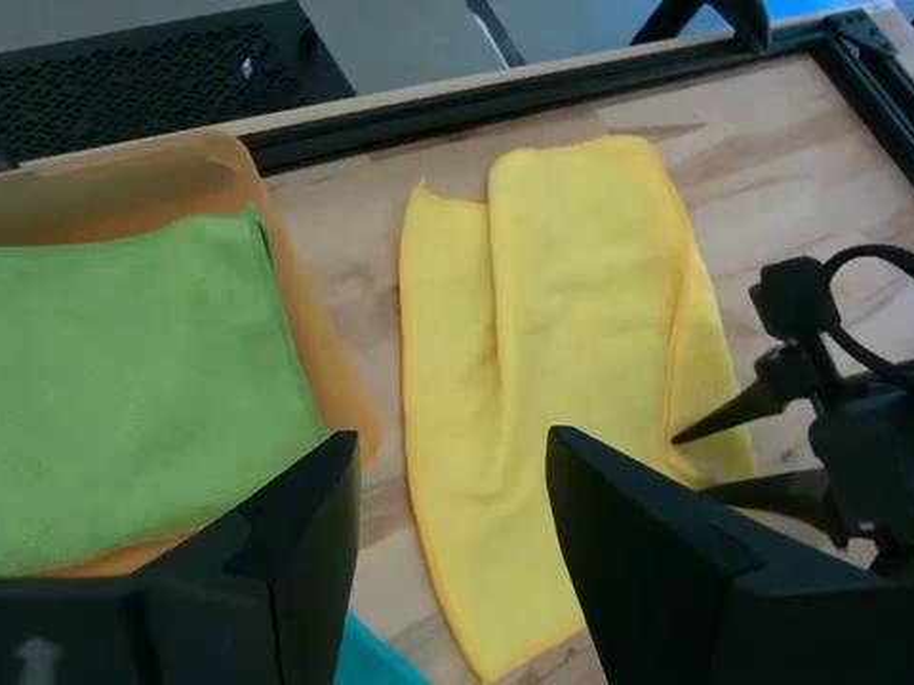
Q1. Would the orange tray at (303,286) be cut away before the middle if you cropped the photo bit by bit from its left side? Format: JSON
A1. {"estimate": "yes"}

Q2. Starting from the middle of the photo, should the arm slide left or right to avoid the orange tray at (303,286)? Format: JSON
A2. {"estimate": "right"}

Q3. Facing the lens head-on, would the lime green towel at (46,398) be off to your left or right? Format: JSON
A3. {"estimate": "right"}

